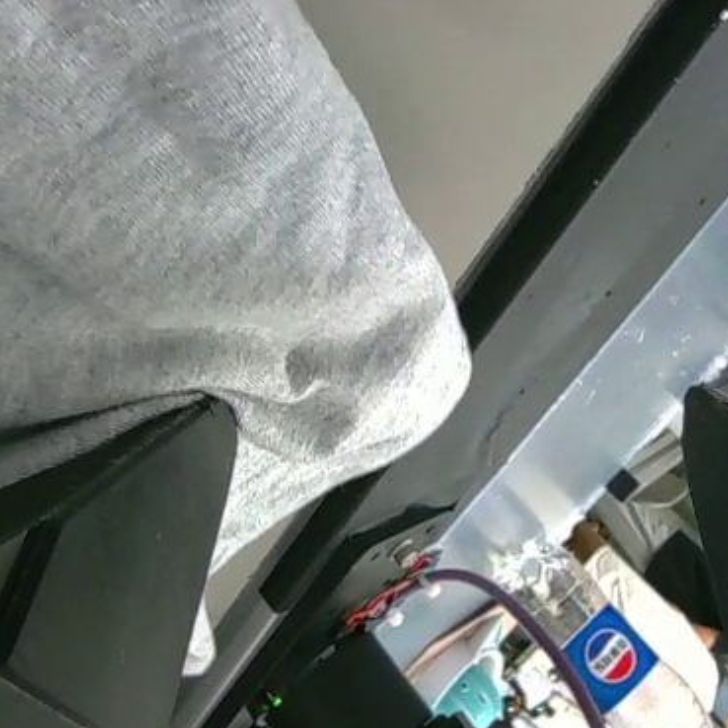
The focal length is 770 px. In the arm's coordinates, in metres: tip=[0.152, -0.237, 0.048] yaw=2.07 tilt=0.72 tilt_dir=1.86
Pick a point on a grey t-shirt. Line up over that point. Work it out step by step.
Grey t-shirt: pixel (105, 202)
Going straight down, the gripper lands at: (364, 313)
Error right in the image ~ -0.033 m
Error up in the image ~ 0.059 m
Image right, in the arm's axes = (cos(yaw), sin(yaw)) = (cos(2.07), sin(2.07)) = (-0.479, 0.878)
Image up, in the arm's axes = (-sin(yaw), cos(yaw)) = (-0.878, -0.479)
Move = error right * image right + error up * image up = -0.033 * (-0.479, 0.878) + 0.059 * (-0.878, -0.479) = (-0.036, -0.057) m
Target = tip + move = (0.152, -0.237) + (-0.036, -0.057) = (0.116, -0.294) m
Distance to move = sqrt((-0.036)**2 + (-0.057)**2) = 0.067 m
Already lined up (within 0.02 m)? 0.067 >= 0.02, so no
